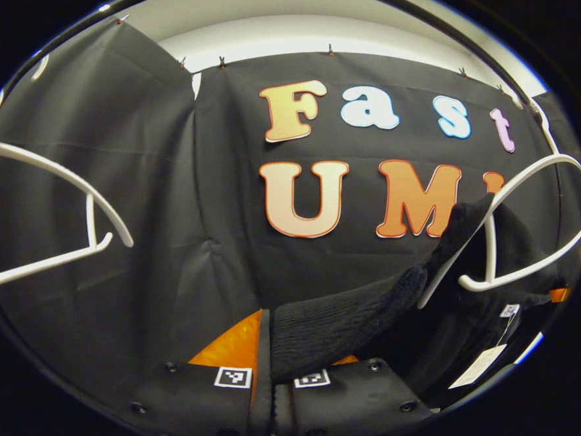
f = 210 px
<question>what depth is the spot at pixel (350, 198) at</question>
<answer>680 mm.</answer>
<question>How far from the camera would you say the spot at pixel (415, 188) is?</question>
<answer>620 mm.</answer>
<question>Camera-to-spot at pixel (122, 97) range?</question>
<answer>388 mm.</answer>
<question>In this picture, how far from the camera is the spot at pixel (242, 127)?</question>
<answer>780 mm.</answer>
